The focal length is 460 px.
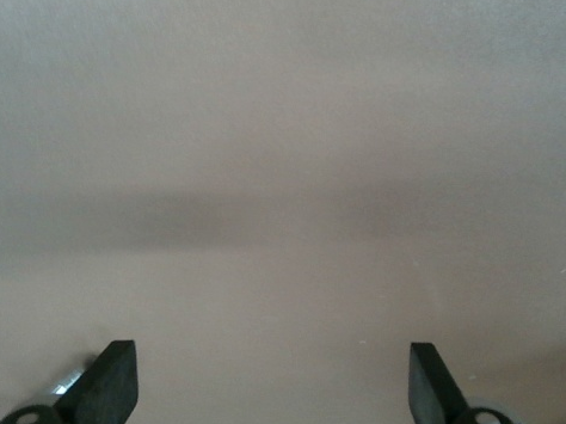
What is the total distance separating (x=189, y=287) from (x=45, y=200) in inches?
3.71

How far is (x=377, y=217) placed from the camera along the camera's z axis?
0.269 metres

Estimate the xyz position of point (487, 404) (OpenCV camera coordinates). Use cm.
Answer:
(14.7, 13.8, 33.0)

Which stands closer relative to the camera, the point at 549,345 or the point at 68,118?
the point at 68,118

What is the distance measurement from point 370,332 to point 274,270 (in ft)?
0.258

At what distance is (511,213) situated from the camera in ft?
0.883

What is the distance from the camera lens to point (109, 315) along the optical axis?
29.2 cm

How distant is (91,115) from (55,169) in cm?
3.7

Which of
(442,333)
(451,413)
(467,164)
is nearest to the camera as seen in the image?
(451,413)

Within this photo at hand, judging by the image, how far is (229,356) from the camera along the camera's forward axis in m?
0.307

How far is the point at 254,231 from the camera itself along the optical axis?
0.271 metres

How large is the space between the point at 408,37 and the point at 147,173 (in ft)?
0.511

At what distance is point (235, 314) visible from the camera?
0.294 m

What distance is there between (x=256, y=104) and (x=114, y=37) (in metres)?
0.076

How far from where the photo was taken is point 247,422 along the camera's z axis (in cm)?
33.1

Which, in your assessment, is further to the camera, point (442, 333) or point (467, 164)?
point (442, 333)

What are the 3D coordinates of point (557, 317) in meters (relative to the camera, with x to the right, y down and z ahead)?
(0.182, 0.070, 0.301)

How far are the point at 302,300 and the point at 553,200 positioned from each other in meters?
0.162

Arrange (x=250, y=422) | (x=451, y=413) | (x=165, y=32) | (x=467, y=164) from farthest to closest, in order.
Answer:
(x=250, y=422)
(x=467, y=164)
(x=165, y=32)
(x=451, y=413)

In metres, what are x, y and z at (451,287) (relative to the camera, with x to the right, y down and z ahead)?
(0.107, 0.047, 0.289)

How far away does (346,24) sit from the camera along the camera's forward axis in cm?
22.5

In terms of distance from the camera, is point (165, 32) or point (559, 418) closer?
point (165, 32)

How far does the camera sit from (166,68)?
0.764 feet
